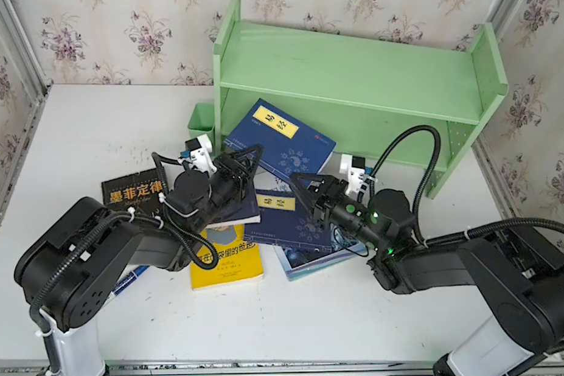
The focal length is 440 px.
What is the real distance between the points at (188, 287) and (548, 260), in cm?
60.7
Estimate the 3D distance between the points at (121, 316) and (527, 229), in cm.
69.2
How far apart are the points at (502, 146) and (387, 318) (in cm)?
56.8
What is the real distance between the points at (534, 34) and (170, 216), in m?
0.914
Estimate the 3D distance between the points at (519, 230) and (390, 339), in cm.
43.0
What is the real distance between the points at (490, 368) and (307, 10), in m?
0.845
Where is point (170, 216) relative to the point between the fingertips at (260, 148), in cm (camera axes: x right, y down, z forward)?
-15.3, 10.3, -14.8
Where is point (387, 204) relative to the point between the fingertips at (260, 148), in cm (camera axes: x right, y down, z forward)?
19.3, 8.1, -16.7
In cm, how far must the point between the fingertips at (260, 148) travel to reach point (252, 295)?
28.7
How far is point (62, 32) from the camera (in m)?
1.173
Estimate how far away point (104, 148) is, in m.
1.099
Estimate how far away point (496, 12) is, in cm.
109.7
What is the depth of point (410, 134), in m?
0.807
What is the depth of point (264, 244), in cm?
91.5
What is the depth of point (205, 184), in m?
0.711
